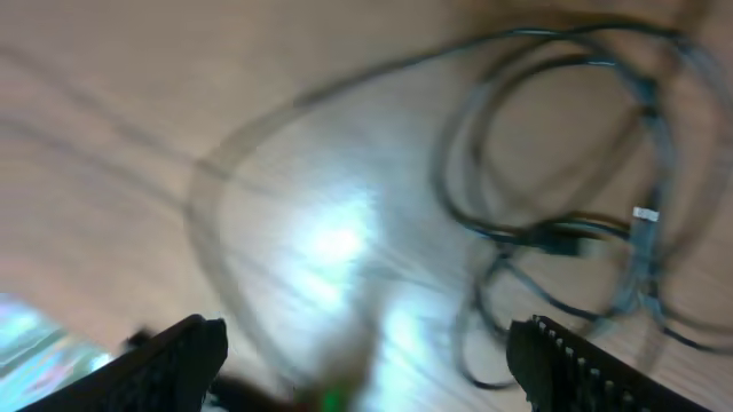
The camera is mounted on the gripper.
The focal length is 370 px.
- Distance of the surface at x=479, y=321 from the lens? (in meters) No need to be exact. Number only.
= 0.29
- The surface at x=308, y=334 — depth? (in meters) No need to be exact. Number only.
= 0.33
- At what distance from the camera does the surface at x=460, y=107 appear? (in meters) No need to be exact. Number only.
= 0.25
- depth check: the surface at x=449, y=386 beyond the surface at x=412, y=56?
= yes
